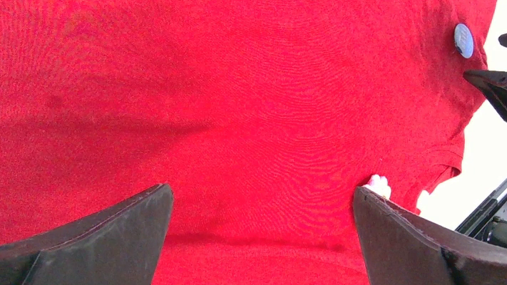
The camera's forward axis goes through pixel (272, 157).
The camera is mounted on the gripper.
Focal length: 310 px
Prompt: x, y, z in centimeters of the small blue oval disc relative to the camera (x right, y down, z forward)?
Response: 23.5, -14.5, 37.3

